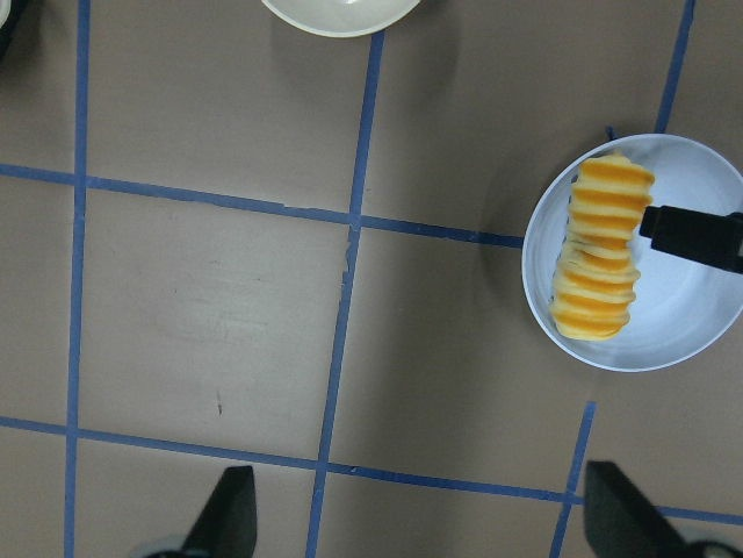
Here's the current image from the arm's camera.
The axial distance from the jaws to the bread is 27 centimeters.
To face the bread head-on, the hand should translate 16 centimeters to the right and 5 centimeters up.
